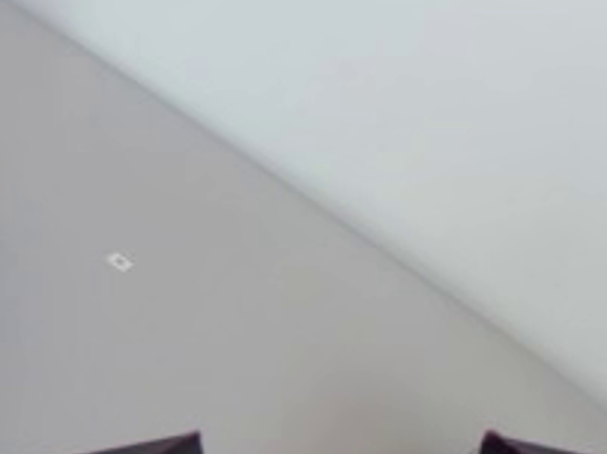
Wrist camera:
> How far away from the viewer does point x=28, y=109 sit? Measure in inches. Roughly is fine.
25 in.
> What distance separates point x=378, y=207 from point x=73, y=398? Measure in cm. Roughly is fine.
42 cm.
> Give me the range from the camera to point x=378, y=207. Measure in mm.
732 mm.
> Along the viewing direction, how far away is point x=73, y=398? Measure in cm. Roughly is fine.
39 cm.
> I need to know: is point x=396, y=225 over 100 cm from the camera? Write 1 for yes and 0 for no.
0
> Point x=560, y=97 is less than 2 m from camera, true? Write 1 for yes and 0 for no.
1
